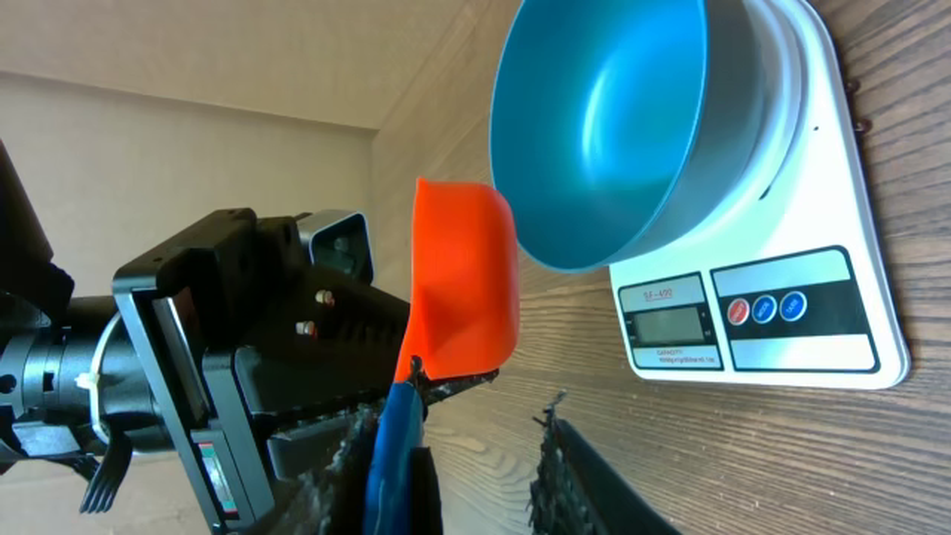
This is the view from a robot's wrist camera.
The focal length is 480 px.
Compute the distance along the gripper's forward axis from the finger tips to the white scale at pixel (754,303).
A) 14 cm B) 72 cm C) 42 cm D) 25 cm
A)
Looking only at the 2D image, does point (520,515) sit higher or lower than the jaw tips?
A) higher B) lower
B)
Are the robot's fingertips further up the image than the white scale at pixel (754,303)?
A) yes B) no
B)
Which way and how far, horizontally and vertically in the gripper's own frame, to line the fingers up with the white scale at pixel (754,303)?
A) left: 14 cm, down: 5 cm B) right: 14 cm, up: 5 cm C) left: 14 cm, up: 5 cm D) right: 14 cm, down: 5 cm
D)
